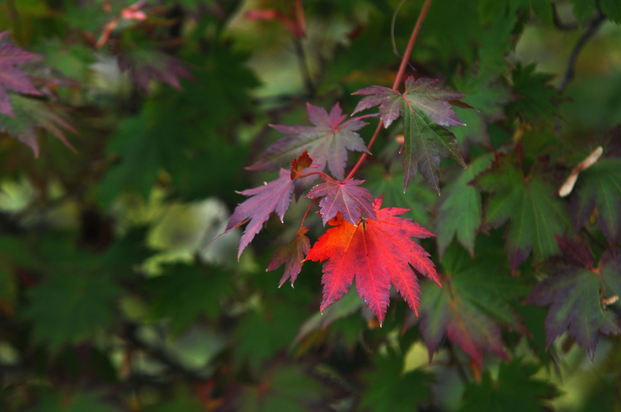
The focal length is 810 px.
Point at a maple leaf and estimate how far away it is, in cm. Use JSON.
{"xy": [374, 259], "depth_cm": 36.3}
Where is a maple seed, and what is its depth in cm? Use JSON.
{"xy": [577, 170], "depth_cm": 40.8}
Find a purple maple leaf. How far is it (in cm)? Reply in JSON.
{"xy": [316, 141], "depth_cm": 39.6}
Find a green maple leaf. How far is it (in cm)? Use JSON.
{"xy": [470, 303], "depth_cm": 43.7}
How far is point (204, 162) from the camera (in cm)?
64.2
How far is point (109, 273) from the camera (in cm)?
63.6
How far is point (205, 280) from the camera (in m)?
0.63
